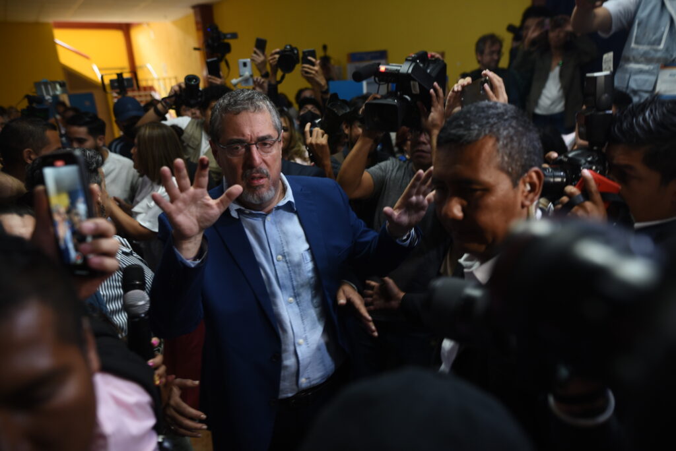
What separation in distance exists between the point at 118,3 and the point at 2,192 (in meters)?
10.2

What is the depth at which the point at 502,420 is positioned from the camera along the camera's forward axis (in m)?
0.43

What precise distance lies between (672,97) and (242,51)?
9968 millimetres

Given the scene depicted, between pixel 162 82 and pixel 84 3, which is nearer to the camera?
pixel 84 3

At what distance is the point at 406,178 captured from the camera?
2.11 meters

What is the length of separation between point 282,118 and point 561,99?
2224mm

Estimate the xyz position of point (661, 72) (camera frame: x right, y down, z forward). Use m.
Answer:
(1.47, -0.69, 2.04)

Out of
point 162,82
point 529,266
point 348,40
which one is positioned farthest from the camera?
point 162,82

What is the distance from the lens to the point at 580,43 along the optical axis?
3443 millimetres

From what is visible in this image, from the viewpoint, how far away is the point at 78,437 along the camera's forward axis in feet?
1.84

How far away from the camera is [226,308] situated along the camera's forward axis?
134 cm

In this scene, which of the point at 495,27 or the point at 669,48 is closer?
the point at 669,48

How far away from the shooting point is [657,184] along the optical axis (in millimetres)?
1257

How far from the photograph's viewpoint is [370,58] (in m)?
7.00

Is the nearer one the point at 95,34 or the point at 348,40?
the point at 348,40

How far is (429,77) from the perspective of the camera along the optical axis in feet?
6.29

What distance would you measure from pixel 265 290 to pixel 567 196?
2.95ft

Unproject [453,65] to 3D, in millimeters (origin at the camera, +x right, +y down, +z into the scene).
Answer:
(1467, -2027, 5699)

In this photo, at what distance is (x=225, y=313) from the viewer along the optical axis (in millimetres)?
1336

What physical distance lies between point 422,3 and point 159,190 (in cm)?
476

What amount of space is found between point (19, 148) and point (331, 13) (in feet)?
19.9

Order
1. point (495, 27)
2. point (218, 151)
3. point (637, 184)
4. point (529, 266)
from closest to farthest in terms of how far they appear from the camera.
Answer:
point (529, 266), point (637, 184), point (218, 151), point (495, 27)

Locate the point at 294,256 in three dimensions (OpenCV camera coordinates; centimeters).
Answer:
(-14, 10, 146)
